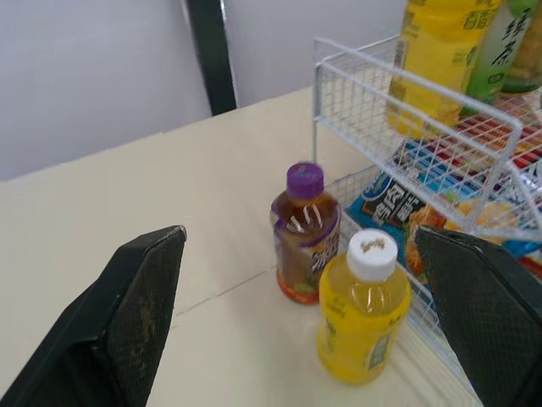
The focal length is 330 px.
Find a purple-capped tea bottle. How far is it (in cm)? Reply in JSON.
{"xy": [305, 233], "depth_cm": 27.7}
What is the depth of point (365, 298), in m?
0.215
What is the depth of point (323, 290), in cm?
23.7
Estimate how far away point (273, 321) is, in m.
0.342
